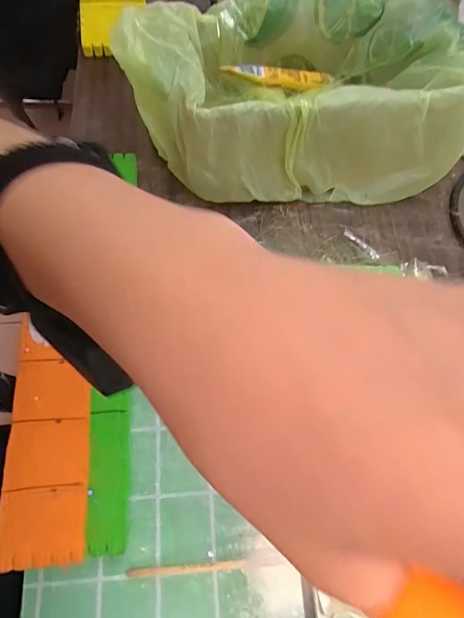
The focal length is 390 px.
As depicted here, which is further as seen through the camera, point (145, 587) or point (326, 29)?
point (326, 29)

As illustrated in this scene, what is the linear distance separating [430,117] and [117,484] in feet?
1.257

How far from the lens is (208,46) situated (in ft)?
1.171

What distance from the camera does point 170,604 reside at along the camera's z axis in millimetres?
260

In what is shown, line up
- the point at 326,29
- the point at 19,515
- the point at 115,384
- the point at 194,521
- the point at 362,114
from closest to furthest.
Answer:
the point at 115,384
the point at 19,515
the point at 194,521
the point at 362,114
the point at 326,29

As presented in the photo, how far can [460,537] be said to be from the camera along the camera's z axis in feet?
0.212

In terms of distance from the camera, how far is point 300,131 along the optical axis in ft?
1.088

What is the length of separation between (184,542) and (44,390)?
146mm

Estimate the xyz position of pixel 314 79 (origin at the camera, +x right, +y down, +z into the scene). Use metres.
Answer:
(0.082, -0.227, 0.390)

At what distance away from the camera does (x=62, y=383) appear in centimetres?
28.4

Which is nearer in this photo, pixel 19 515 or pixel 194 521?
pixel 19 515

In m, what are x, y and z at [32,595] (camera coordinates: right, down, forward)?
(-0.130, 0.187, 0.257)

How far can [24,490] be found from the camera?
257 mm

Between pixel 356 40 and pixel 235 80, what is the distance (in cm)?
13.6

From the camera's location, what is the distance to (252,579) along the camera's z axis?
268 mm

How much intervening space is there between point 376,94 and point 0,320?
38.6 centimetres

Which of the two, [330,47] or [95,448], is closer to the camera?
[95,448]

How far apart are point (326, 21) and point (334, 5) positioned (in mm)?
14

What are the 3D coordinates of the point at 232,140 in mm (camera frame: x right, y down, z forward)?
(0, -142, 331)

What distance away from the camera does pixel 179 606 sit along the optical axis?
260mm

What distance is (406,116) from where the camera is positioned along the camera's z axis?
33.2cm

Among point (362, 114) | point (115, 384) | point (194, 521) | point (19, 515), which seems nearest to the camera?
point (115, 384)

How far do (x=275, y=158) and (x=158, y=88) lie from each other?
4.48 inches
